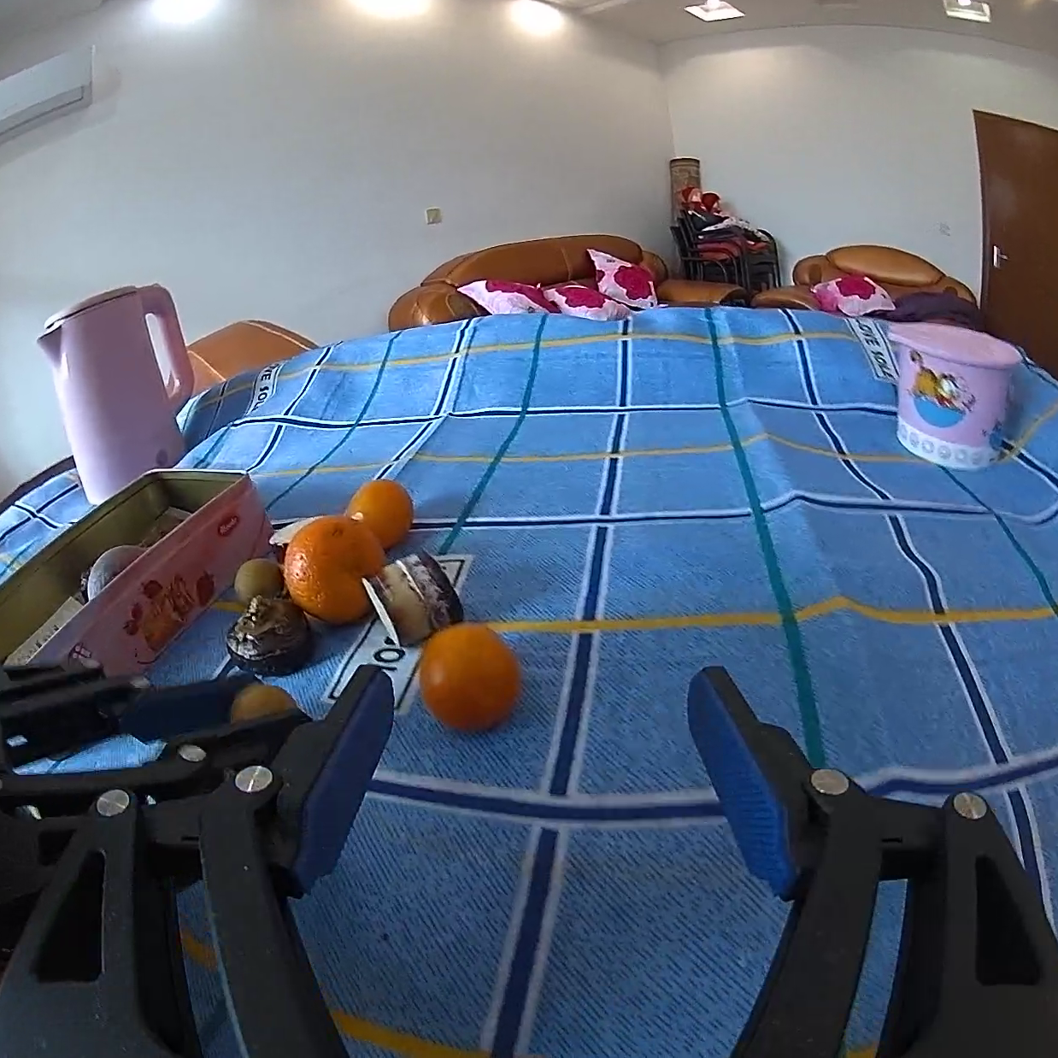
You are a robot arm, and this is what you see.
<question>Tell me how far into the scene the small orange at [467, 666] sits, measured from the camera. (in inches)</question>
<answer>6.3 in</answer>
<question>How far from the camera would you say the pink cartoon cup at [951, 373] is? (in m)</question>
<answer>0.244 m</answer>
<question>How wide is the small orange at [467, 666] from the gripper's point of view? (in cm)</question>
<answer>3.3 cm</answer>
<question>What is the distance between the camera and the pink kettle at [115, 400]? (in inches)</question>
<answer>15.4 in</answer>
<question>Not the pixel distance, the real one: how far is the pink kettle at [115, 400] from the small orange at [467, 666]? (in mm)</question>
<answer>501 mm</answer>
